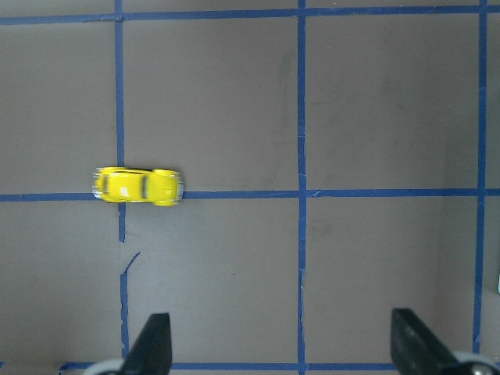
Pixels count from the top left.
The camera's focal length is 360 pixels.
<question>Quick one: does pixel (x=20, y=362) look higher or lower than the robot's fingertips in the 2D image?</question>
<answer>lower</answer>
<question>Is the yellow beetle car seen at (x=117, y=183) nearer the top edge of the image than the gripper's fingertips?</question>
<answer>yes</answer>
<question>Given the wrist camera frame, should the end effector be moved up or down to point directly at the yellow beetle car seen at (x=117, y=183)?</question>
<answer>up</answer>
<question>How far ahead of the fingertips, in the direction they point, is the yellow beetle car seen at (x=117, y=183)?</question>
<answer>31.6 cm</answer>
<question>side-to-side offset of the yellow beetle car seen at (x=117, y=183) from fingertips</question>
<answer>left by 18.8 cm</answer>
